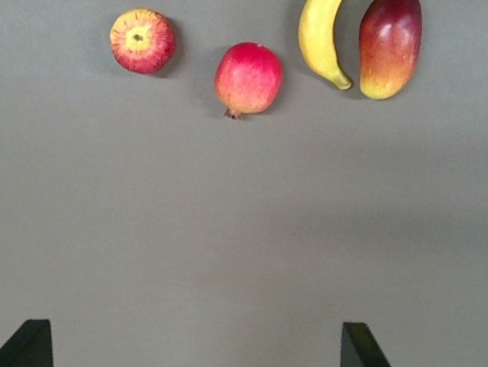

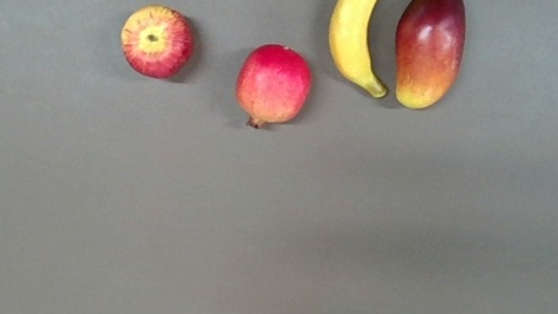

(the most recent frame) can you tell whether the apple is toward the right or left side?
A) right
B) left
B
